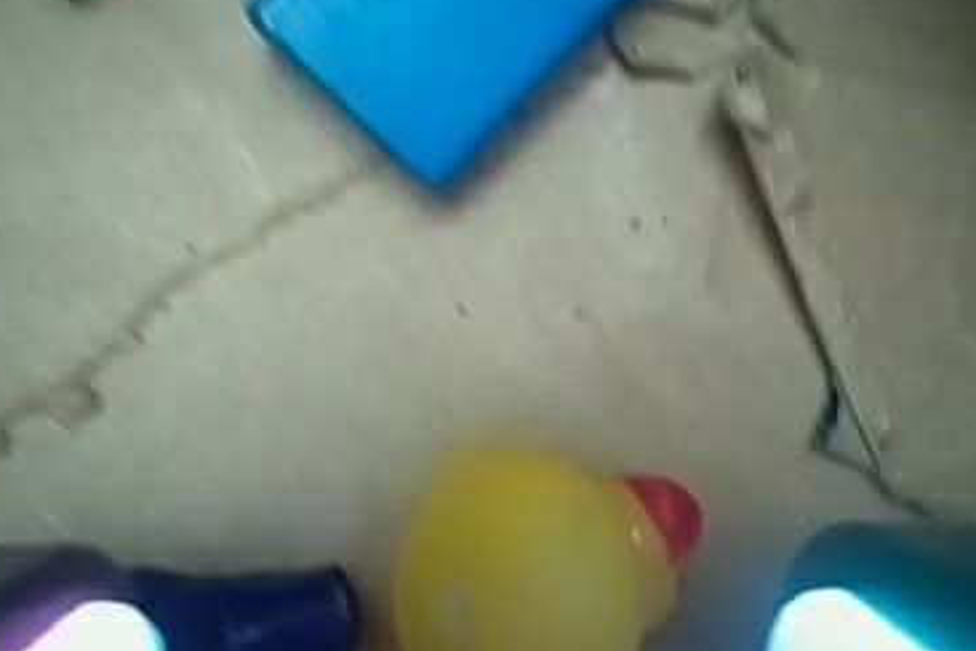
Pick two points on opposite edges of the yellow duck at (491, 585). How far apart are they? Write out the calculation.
Real size ≈ 2.7 cm
Opposite edges: (398, 558), (646, 631)
Size in the image = sqrt((646 - 398)^2 + (631 - 558)^2) = 259 px
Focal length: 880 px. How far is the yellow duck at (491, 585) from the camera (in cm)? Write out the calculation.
Depth = focal length * real size / size in the image = 880 * 2.7 / 259 = 9.2 cm
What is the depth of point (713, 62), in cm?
11.0
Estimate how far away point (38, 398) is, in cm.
10.2
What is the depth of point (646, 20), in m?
0.110
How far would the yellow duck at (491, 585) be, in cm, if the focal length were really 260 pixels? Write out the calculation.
Depth = focal length * real size / size in the image = 260 * 2.7 / 259 = 2.7 cm
